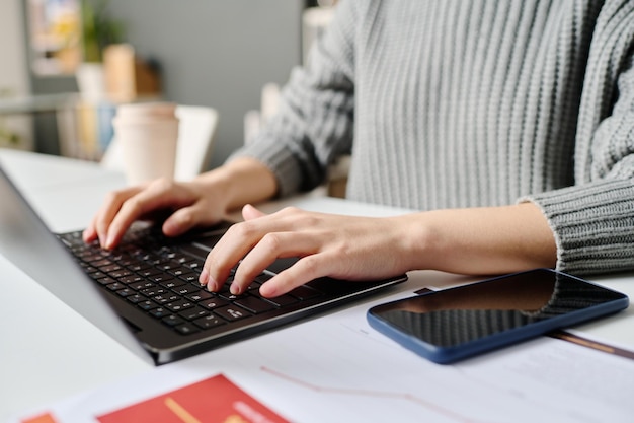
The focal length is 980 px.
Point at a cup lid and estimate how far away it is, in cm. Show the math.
Position in the image: (147, 110)
Edges: (116, 111), (175, 109)
Size in the image = sqrt((175 - 116)**2 + (111 - 109)**2) = 59 px
Real size ~ 8.2 cm
Depth = focal length * real size / size in the image = 980 * 8.2 / 59 = 136.2 cm
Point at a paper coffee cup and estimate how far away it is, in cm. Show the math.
Position in the image: (147, 140)
Edges: (145, 103), (148, 181)
Size in the image = sqrt((148 - 145)**2 + (181 - 103)**2) = 78 px
Real size ~ 10.8 cm
Depth = focal length * real size / size in the image = 980 * 10.8 / 78 = 135.7 cm
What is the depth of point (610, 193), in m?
0.997
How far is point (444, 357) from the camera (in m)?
0.757
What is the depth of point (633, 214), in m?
0.985
